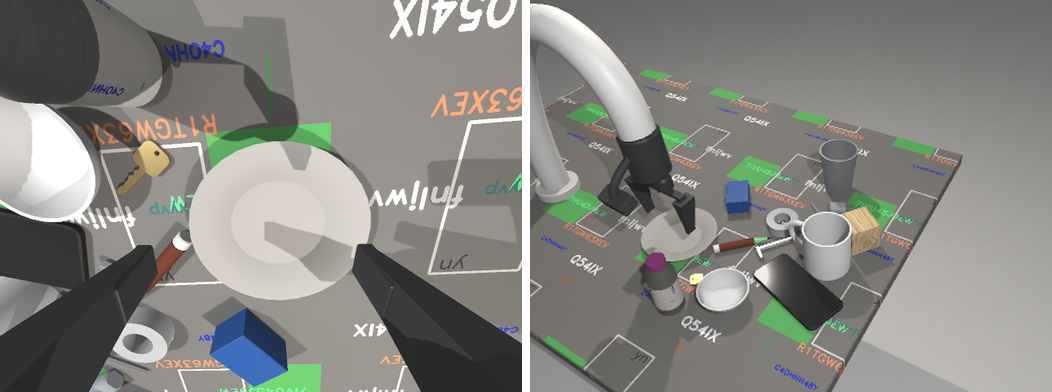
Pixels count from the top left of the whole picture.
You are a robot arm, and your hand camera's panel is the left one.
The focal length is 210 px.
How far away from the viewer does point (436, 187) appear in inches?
6.52

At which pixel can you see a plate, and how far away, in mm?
[279, 220], 176 mm

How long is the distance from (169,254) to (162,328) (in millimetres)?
98

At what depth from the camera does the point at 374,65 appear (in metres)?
0.136

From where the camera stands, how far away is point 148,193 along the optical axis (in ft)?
0.574

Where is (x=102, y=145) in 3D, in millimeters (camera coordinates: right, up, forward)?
(-123, 39, 161)

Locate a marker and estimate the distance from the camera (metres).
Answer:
(171,255), 0.179 metres

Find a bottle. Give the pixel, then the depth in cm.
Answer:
[79, 56], 7.3 cm

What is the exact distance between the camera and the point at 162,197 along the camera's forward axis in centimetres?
17.6

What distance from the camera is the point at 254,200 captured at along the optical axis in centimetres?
17.0

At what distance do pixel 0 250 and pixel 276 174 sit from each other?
0.859 feet

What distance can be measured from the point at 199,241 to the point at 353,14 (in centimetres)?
18.8

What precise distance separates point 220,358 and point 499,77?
0.315 meters

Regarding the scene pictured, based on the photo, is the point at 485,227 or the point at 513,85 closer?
the point at 513,85

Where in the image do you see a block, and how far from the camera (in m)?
(250, 347), 0.197 m

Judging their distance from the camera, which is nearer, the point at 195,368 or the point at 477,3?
the point at 477,3

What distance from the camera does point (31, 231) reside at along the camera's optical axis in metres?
0.182

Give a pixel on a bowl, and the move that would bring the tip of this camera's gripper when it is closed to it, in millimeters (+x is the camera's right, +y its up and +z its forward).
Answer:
(45, 162), offset (-167, 58, 57)

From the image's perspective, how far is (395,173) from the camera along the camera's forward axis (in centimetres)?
16.2

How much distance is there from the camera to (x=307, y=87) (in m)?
0.142

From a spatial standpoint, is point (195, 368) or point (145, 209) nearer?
point (145, 209)

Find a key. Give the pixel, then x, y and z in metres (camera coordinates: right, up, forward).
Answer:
(147, 164), at (-0.088, 0.024, 0.162)

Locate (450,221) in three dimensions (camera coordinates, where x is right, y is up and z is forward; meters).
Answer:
(0.161, -0.022, 0.176)
